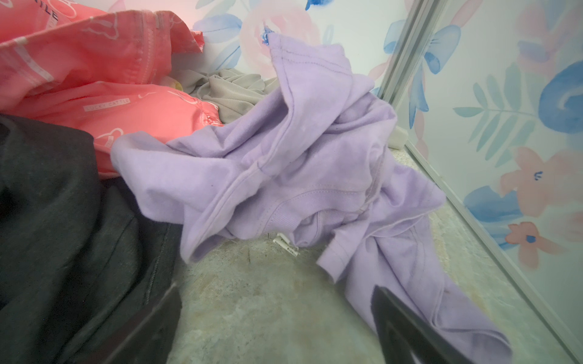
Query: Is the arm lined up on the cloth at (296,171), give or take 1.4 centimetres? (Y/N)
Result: N.
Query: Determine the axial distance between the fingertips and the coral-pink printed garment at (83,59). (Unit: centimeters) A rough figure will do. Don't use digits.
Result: Fourteen centimetres.
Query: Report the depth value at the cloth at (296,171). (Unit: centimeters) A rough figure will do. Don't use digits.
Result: Fifteen centimetres.
